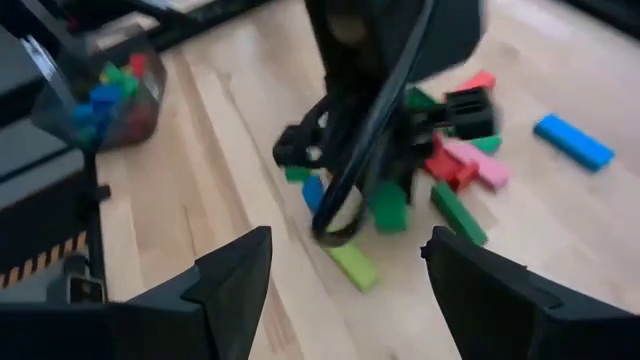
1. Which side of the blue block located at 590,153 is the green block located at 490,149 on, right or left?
left
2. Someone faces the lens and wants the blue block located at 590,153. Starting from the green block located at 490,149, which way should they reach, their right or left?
left
